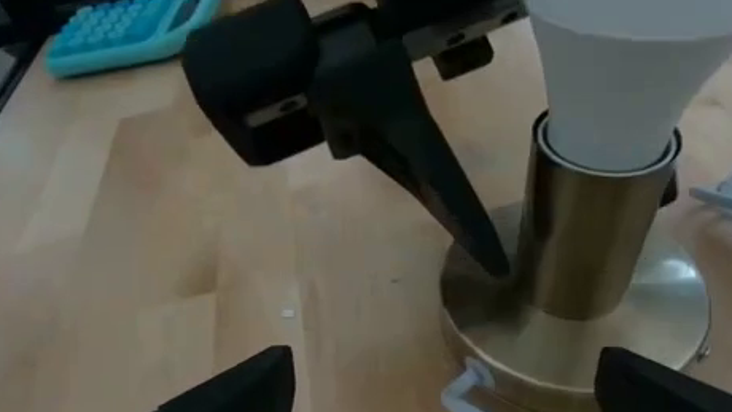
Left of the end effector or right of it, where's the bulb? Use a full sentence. The side of the gripper that the bulb is on is the right.
